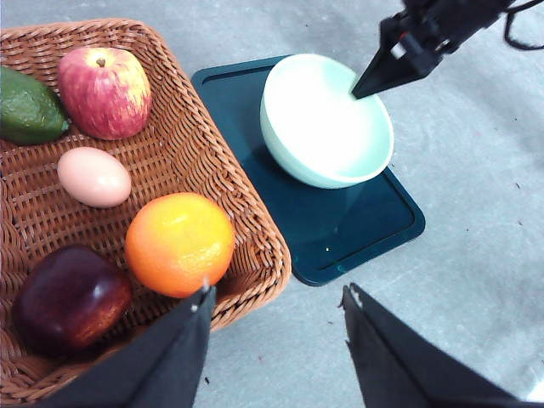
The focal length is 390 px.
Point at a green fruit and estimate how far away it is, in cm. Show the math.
Position in the image: (32, 119)
Edges: (34, 79), (34, 144)
Size in the image = 144 - 79 = 65 px
Real size: about 5.1 cm
Distance from the camera = focal length * real size / size in the image = 390 * 5.1 / 65 = 30.6 cm
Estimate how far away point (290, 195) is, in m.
0.39
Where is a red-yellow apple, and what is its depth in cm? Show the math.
Position in the image: (104, 89)
Edges: (104, 48), (104, 138)
Size in the image = 138 - 48 = 90 px
Real size: about 7.5 cm
Distance from the camera = focal length * real size / size in the image = 390 * 7.5 / 90 = 32.5 cm
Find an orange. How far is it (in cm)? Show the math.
Position in the image: (180, 237)
Edges: (132, 220), (227, 268)
Size in the image = sqrt((227 - 132)^2 + (268 - 220)^2) = 106 px
Real size: about 7.4 cm
Distance from the camera = focal length * real size / size in the image = 390 * 7.4 / 106 = 27.2 cm
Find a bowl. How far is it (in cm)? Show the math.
Position in the image: (329, 138)
Edges: (271, 71), (373, 177)
Size in the image = sqrt((373 - 271)^2 + (177 - 71)^2) = 147 px
Real size: about 14.4 cm
Distance from the camera = focal length * real size / size in the image = 390 * 14.4 / 147 = 38.2 cm
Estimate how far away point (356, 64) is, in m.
0.53
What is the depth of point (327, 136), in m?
0.42
